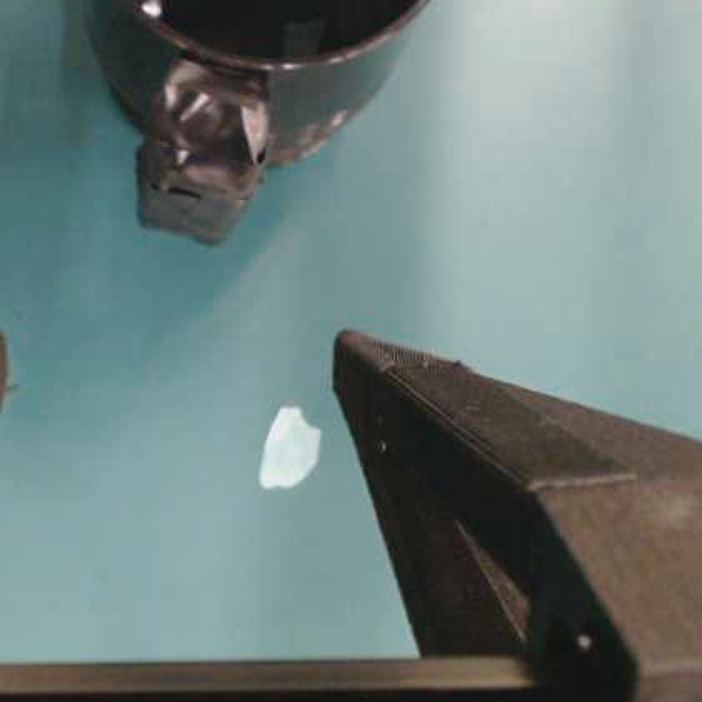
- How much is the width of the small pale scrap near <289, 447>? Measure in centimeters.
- Around 1.2 centimeters
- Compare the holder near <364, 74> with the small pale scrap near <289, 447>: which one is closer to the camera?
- The holder
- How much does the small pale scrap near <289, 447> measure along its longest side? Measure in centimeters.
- Around 1.9 centimeters
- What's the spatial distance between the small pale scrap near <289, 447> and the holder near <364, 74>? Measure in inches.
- Around 3.3 inches
